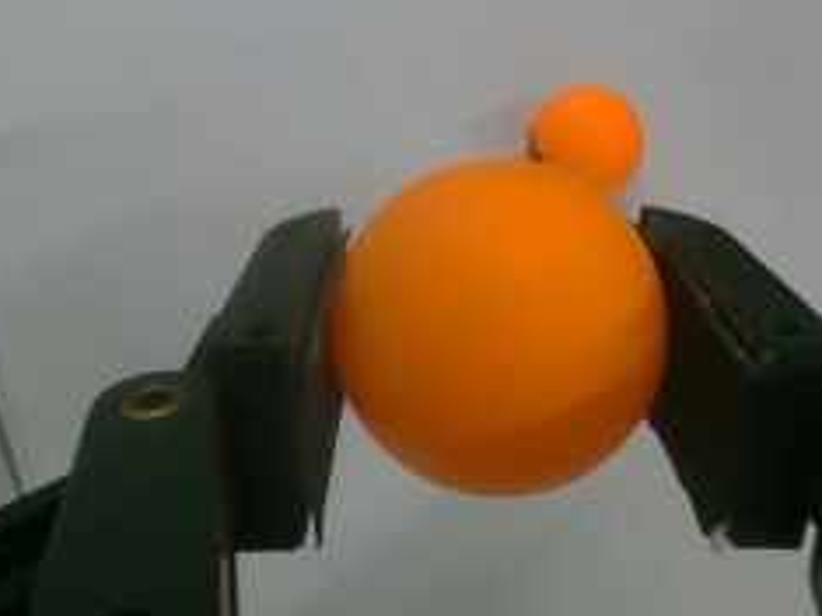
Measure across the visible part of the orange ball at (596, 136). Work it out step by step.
Actual span ≈ 3.7 cm
Endpoints: (542, 109), (642, 159)
Apparent span = sqrt((642 - 542)^2 + (159 - 109)^2) = 112 px
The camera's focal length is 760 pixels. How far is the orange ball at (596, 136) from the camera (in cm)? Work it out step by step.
Distance from the camera = focal length * actual span / apparent span = 760 * 3.7 / 112 = 25.1 cm
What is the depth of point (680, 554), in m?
0.21
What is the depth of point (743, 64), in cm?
35.8
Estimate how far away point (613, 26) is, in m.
0.35
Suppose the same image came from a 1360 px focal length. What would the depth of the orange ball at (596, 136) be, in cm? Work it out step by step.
Distance from the camera = focal length * actual span / apparent span = 1360 * 3.7 / 112 = 44.9 cm
